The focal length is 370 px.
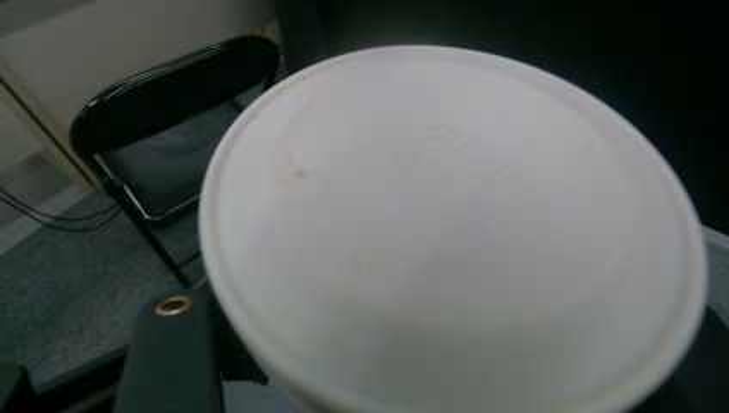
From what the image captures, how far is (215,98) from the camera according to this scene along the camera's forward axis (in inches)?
29.05

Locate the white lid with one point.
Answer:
(456, 224)

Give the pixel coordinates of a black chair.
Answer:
[172,129]

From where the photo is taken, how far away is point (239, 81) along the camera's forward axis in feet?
2.436

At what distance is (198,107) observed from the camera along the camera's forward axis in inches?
28.58
